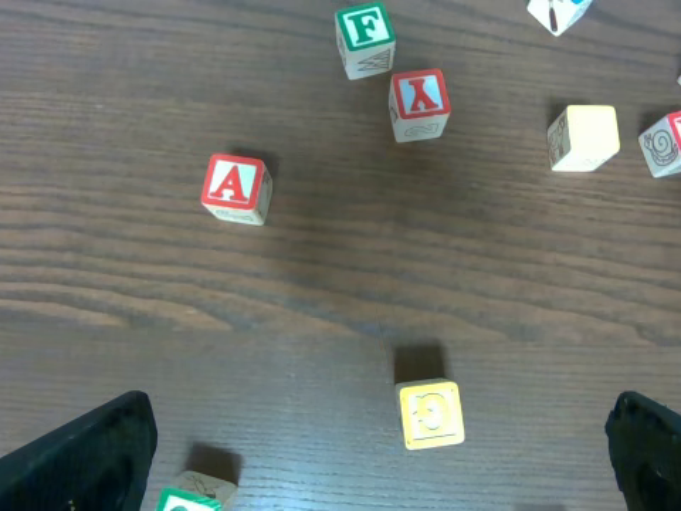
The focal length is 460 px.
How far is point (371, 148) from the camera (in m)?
0.290
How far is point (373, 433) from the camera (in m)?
0.257
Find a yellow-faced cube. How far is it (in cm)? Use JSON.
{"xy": [426, 398], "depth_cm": 23.2}
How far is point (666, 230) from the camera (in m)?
0.290
